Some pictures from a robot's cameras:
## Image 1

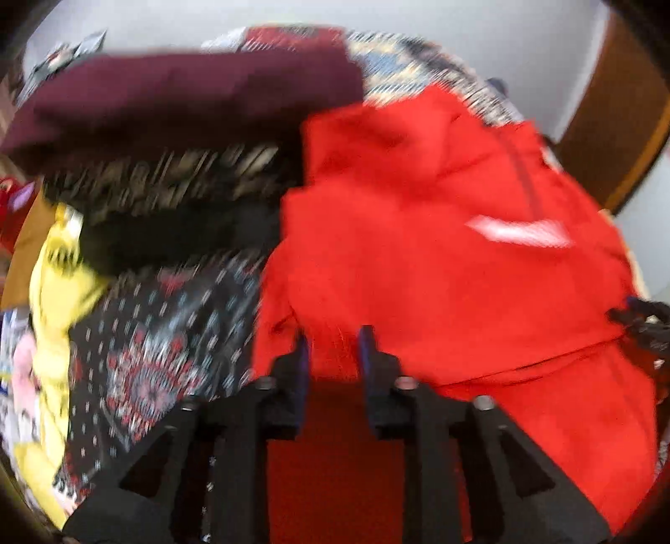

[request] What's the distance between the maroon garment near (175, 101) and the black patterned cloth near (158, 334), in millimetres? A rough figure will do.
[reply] That's roughly 166 mm.
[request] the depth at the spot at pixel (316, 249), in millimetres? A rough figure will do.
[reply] That's 136 mm.
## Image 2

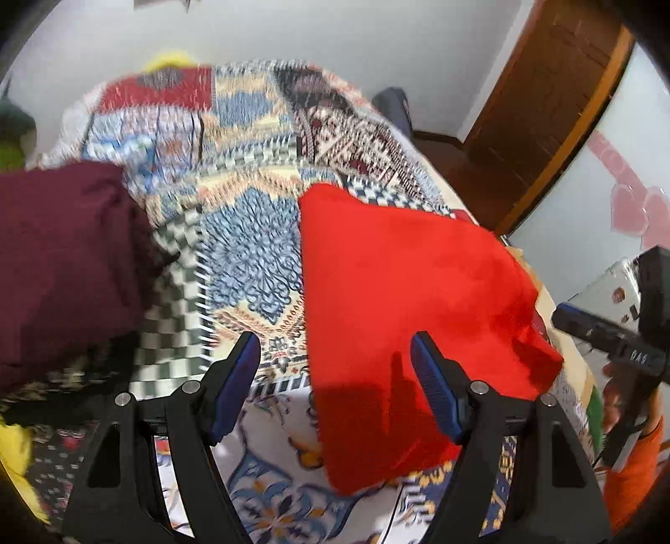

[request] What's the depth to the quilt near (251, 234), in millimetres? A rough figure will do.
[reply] I'd estimate 246 mm.
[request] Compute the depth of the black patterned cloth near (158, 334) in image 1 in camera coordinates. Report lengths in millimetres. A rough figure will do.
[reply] Somewhere near 164 mm.
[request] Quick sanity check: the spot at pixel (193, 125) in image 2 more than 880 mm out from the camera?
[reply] No
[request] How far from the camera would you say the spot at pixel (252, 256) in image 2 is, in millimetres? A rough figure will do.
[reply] The depth is 237 mm.
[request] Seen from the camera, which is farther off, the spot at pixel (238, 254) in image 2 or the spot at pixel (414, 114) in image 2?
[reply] That would be the spot at pixel (414, 114) in image 2.
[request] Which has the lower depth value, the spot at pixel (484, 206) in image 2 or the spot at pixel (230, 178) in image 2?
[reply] Pretty sure it's the spot at pixel (230, 178) in image 2.
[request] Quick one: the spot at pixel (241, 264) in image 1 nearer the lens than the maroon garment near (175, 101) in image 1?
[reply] No
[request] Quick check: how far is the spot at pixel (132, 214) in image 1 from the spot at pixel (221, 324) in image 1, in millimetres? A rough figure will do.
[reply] Estimated: 117 mm.
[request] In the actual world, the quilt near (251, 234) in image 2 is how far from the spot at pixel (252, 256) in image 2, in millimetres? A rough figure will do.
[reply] Roughly 25 mm.
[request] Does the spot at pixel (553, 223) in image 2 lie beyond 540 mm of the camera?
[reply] Yes
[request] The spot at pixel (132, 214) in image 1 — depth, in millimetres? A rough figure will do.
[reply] Close to 152 mm.
